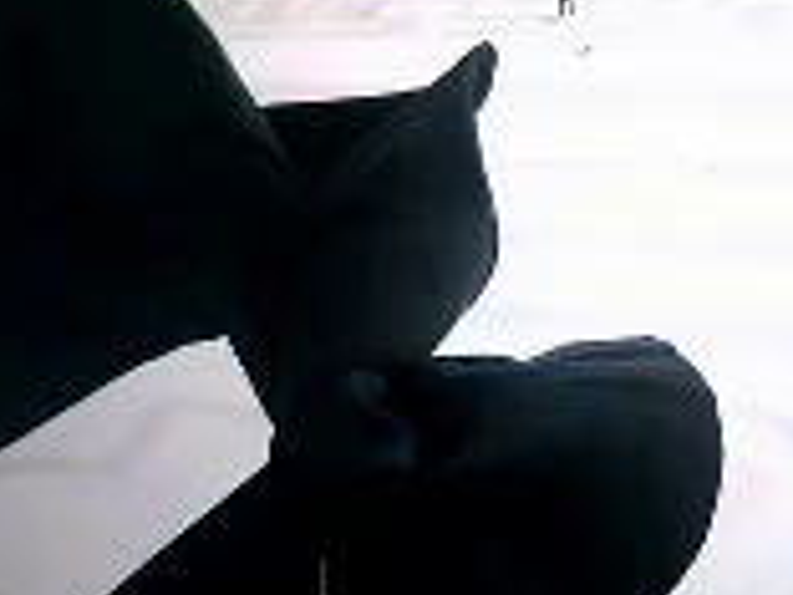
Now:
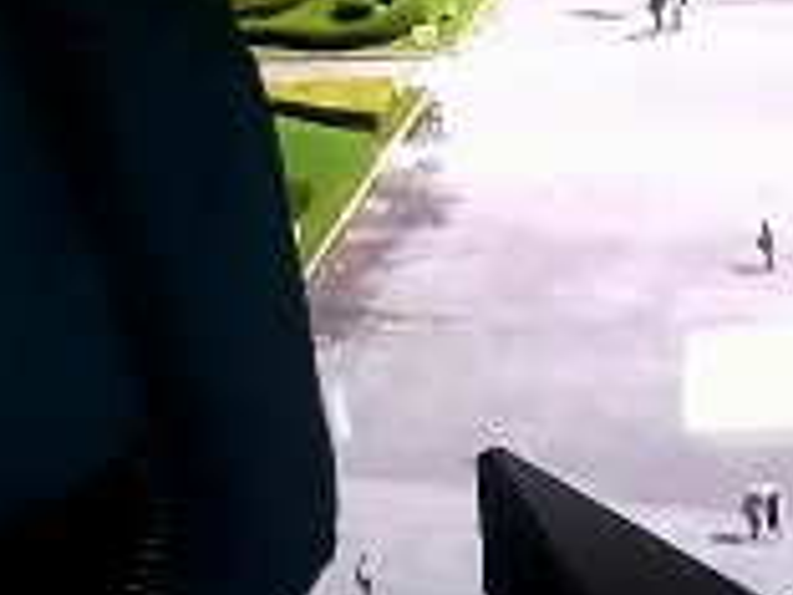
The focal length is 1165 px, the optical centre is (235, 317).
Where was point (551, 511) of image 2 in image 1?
on the gripper
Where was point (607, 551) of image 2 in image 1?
on the gripper
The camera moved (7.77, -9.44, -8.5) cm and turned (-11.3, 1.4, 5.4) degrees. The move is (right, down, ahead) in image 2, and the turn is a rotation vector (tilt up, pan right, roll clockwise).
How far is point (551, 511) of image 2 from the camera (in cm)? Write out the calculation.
Same point in image 1: it moves with the camera, so can't triangulate
Estimated depth: about 15.1 cm
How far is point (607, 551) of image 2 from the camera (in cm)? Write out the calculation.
Same point in image 1: it moves with the camera, so can't triangulate
Estimated depth: about 13.4 cm
